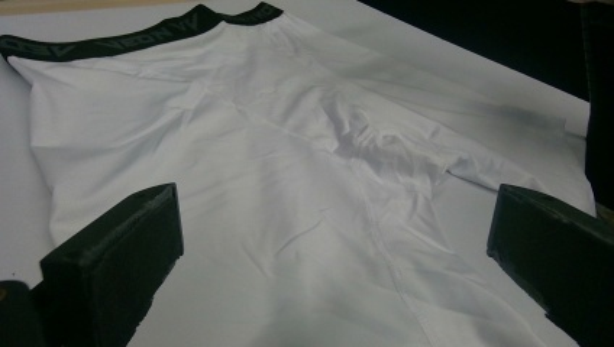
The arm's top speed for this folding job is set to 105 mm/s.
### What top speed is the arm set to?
105 mm/s

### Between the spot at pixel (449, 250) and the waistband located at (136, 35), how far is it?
About 13.3 in.

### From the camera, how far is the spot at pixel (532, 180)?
I'd say 10.8 in.

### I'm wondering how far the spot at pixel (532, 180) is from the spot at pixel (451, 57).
roughly 11.3 in

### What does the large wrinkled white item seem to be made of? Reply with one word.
Fabric

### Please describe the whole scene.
A white garment with a dark, lettered band lies wrinkled on a pale flat surface. Two dark gripper fingers reach in from the lower left and lower right. The area past the surface at the upper right is mostly black.

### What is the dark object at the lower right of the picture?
A gripper finger

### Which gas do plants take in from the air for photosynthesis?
Carbon dioxide

